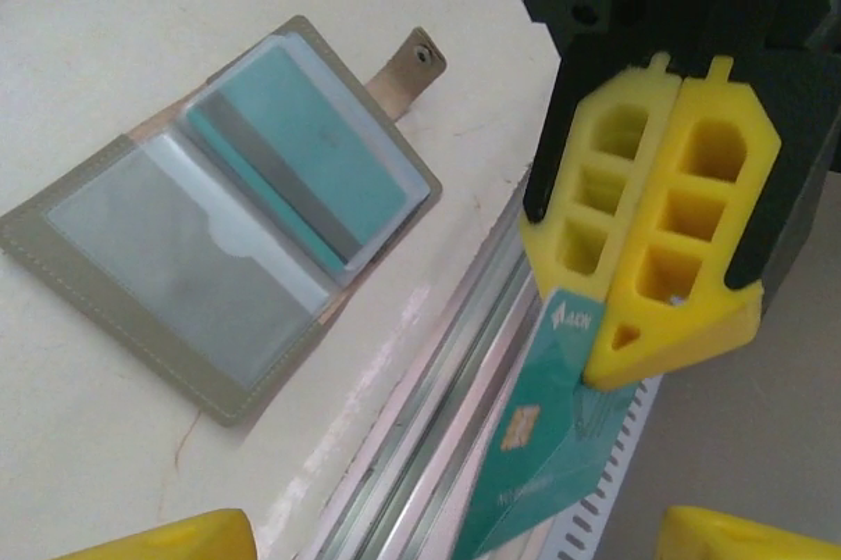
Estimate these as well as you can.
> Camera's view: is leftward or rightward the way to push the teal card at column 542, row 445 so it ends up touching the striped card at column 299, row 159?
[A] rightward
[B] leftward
[B] leftward
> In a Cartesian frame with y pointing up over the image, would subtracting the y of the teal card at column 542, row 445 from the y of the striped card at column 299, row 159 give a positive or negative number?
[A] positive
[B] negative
[A] positive
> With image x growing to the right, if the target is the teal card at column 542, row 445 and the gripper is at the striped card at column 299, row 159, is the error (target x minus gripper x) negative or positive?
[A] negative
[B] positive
[B] positive
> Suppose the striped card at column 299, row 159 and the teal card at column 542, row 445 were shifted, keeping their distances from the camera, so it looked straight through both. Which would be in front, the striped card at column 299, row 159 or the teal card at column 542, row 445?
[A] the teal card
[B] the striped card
[A] the teal card
